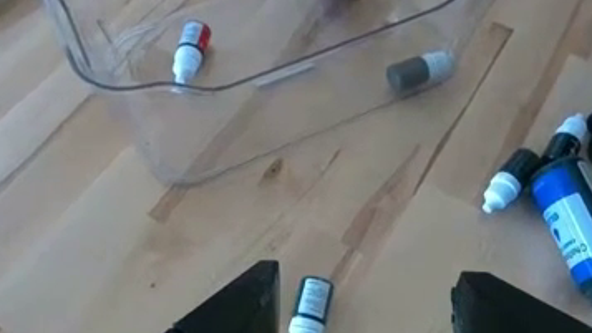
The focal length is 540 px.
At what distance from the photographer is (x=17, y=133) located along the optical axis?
0.368 metres

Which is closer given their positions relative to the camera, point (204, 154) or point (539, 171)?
point (539, 171)

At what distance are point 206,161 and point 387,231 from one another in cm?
12.4

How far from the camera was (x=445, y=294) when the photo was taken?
0.975 feet

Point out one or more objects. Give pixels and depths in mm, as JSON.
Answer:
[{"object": "small bottle", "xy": [305, 317], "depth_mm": 275}]

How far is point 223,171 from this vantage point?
34.5cm

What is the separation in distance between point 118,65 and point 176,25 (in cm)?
5.4

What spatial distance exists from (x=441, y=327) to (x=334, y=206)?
0.312 ft

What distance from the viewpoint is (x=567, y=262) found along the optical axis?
0.289m

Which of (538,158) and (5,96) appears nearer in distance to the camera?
(538,158)

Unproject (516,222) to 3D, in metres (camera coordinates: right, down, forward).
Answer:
(0.135, 0.034, 0.319)

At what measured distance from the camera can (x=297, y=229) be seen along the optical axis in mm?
322

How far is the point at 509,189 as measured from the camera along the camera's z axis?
31.3 centimetres

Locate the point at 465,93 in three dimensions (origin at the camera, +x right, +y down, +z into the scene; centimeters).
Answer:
(11.9, -5.1, 37.3)

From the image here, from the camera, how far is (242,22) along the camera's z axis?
1.361ft

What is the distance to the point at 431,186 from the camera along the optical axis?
335 mm

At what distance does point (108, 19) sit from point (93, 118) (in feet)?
0.308
